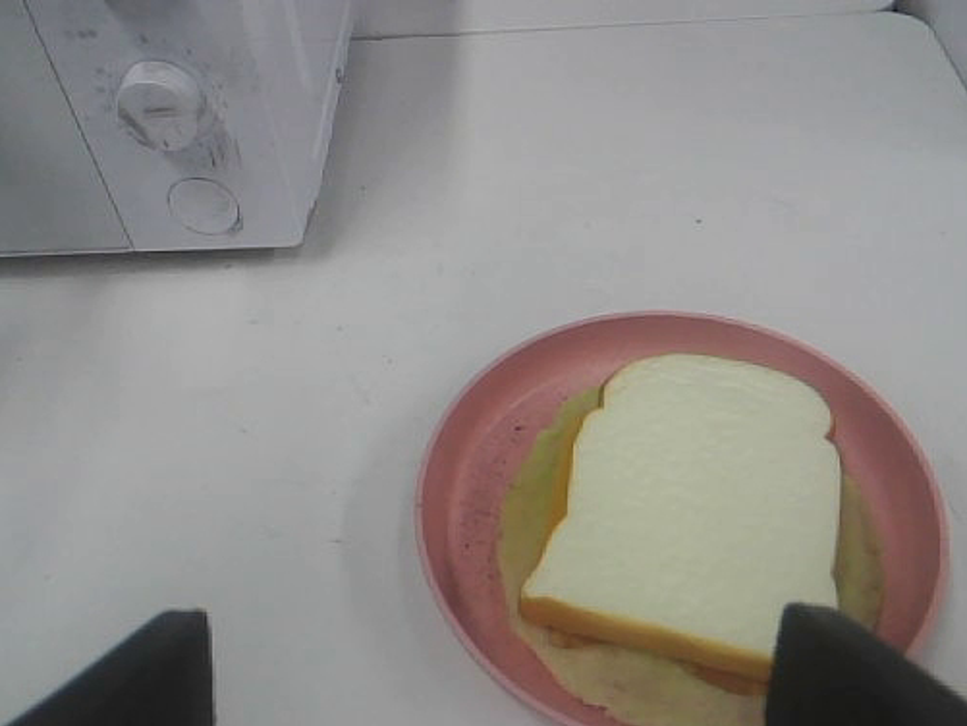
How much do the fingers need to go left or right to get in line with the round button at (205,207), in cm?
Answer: 13.9 centimetres left
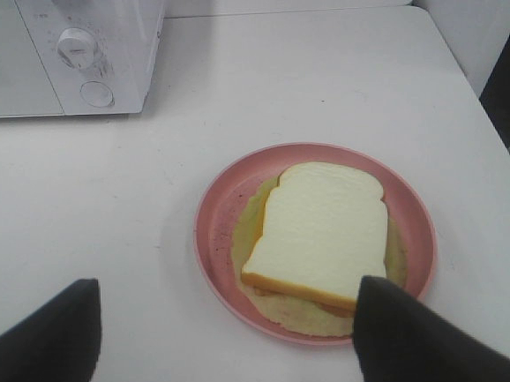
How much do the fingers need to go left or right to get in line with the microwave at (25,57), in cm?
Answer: 20.4 centimetres left
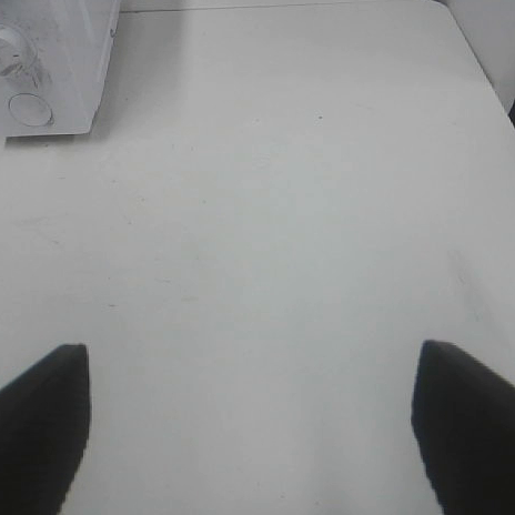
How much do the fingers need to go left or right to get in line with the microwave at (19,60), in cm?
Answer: 17.3 centimetres left
